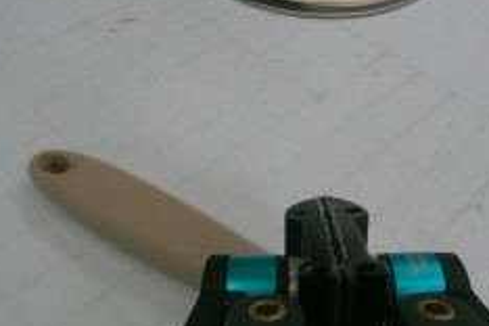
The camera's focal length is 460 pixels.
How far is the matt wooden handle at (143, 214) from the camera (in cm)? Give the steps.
True size ≈ 2.4 cm
Endpoints: (125, 247), (158, 189)
Apparent size = sqrt((158 - 125)^2 + (247 - 189)^2) = 67 px
Distance from the camera = focal length * true size / apparent size = 460 * 2.4 / 67 = 16.5 cm
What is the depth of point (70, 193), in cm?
15.7
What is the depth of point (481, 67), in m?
0.21
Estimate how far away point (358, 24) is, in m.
0.23
